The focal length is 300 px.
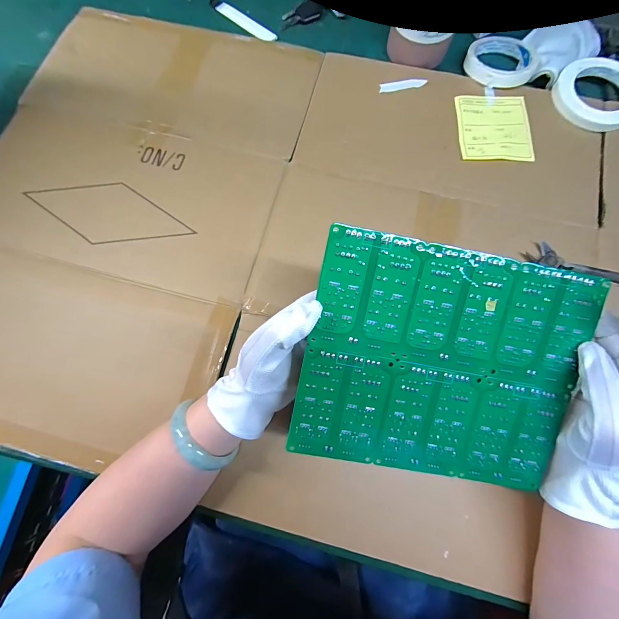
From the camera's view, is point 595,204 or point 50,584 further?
point 595,204

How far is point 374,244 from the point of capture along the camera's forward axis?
211 millimetres

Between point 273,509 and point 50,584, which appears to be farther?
point 273,509

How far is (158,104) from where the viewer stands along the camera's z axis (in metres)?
0.42

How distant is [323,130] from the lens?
0.41 m

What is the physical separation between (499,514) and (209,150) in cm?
53.5

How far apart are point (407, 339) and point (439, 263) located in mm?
59

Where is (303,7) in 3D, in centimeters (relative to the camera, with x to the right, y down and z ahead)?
(-0.9, -47.7, 47.4)

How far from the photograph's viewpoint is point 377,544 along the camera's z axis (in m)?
0.30

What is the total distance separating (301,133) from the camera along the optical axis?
41.0 centimetres

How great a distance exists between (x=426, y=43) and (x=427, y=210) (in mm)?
241

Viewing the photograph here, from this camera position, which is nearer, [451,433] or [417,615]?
[451,433]

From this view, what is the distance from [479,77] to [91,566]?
0.68 meters

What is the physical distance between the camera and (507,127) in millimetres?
401

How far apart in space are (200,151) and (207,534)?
54.2 cm

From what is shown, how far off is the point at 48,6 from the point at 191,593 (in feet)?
2.97

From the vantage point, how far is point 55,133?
39.8 cm

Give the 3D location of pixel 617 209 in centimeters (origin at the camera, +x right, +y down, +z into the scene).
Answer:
(38.2, -12.4, 37.2)

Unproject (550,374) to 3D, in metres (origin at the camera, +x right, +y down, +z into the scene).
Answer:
(0.182, 0.049, 0.227)

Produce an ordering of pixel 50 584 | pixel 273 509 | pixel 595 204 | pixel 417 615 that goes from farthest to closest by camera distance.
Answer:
1. pixel 595 204
2. pixel 417 615
3. pixel 273 509
4. pixel 50 584

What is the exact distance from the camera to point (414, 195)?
38.5cm

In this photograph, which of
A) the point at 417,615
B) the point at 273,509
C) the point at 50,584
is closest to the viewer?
the point at 50,584

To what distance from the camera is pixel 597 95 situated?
0.43 metres
